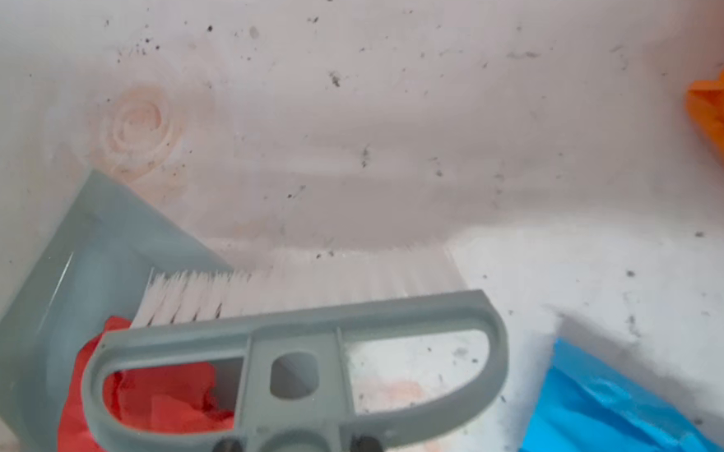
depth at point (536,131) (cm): 19.4
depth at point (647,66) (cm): 18.8
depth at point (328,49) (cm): 20.6
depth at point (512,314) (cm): 19.8
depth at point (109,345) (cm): 13.5
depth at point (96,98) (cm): 22.6
